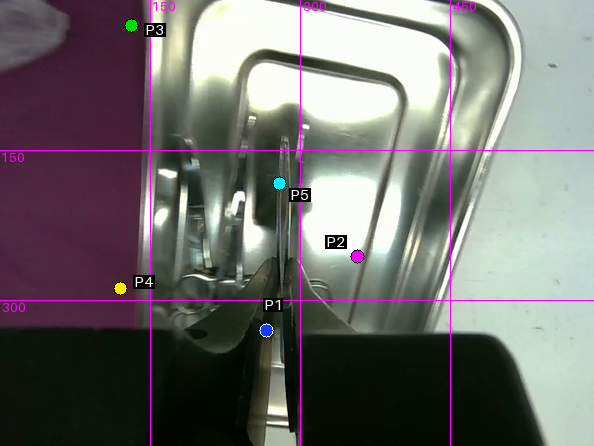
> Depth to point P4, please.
~8.9 inches.
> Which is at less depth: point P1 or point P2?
Point P1.
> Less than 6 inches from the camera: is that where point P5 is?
No.
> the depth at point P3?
~7.1 inches.
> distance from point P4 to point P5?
~4.7 inches.
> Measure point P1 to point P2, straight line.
~6.1 inches.
